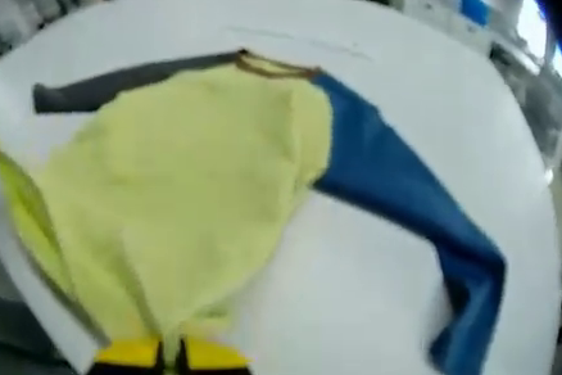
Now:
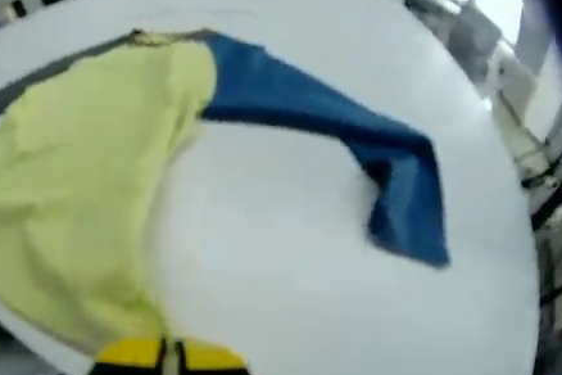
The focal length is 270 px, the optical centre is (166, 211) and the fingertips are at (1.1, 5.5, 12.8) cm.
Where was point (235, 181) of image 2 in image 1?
[333, 275]
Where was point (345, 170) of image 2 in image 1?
[428, 281]
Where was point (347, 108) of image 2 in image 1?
[445, 207]
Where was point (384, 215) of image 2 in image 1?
[446, 340]
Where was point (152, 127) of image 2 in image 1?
[265, 181]
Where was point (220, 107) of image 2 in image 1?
[333, 180]
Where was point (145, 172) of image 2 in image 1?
[254, 235]
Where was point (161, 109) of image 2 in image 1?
[276, 161]
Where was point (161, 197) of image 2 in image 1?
[263, 270]
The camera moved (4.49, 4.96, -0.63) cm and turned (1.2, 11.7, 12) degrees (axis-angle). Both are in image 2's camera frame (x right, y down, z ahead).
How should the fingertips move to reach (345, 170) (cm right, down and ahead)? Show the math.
In image 1: (428, 281)
Lens distortion: too large to triangulate
Depth ~ 17.8 cm
Right of the camera ~ 14.2 cm
Down from the camera ~ -3.3 cm
From the fingertips = (right, down, depth) - fingertips = (14.2, -3.3, 17.8) - (1.1, 5.5, 12.8) = (13.1, -8.8, 5.0) cm
If I closed now, would that point be between the fingertips? no
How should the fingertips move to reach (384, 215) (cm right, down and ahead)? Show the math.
In image 1: (446, 340)
Lens distortion: too large to triangulate
Depth ~ 14.2 cm
Right of the camera ~ 15.1 cm
Down from the camera ~ 0.2 cm
From the fingertips = (right, down, depth) - fingertips = (15.1, 0.2, 14.2) - (1.1, 5.5, 12.8) = (14.0, -5.3, 1.4) cm
If I closed now, would that point be between the fingertips? no
